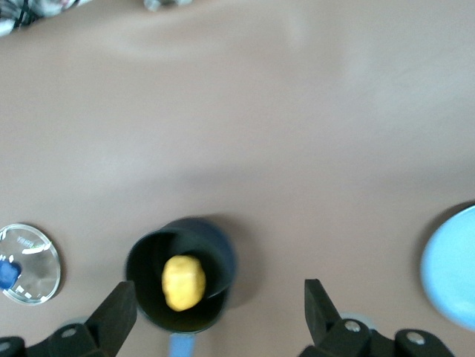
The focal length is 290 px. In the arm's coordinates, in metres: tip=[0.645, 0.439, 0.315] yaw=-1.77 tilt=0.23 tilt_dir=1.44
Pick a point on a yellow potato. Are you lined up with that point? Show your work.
Yellow potato: at (183, 279)
Spot straight below the gripper: (274, 190)
Error right in the picture: about -0.134 m
Error up in the picture: about -0.131 m
Picture right, in the arm's axes = (cos(yaw), sin(yaw)) = (cos(-1.77), sin(-1.77)) = (-0.198, -0.980)
Picture up, in the arm's axes = (-sin(yaw), cos(yaw)) = (0.980, -0.198)
Move = error right * picture right + error up * picture up = -0.134 * (-0.198, -0.980) + (-0.131) * (0.980, -0.198) = (-0.102, 0.157) m
New position = tip + move = (0.645, 0.439) + (-0.102, 0.157) = (0.543, 0.596) m
Distance to move = sqrt((-0.102)^2 + 0.157^2) = 0.187 m
Lined up (within 0.02 m)? 0.187 >= 0.02, so no
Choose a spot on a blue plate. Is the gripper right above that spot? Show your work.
Blue plate: at (447, 264)
Spot straight below the gripper: (274, 190)
Error right in the picture: about 0.259 m
Error up in the picture: about -0.104 m
Picture right, in the arm's axes = (cos(yaw), sin(yaw)) = (cos(-1.77), sin(-1.77)) = (-0.198, -0.980)
Picture up, in the arm's axes = (-sin(yaw), cos(yaw)) = (0.980, -0.198)
Move = error right * picture right + error up * picture up = 0.259 * (-0.198, -0.980) + (-0.104) * (0.980, -0.198) = (-0.153, -0.233) m
New position = tip + move = (0.645, 0.439) + (-0.153, -0.233) = (0.492, 0.206) m
Distance to move = sqrt((-0.153)^2 + (-0.233)^2) = 0.279 m
Lined up (within 0.02 m)? 0.279 >= 0.02, so no
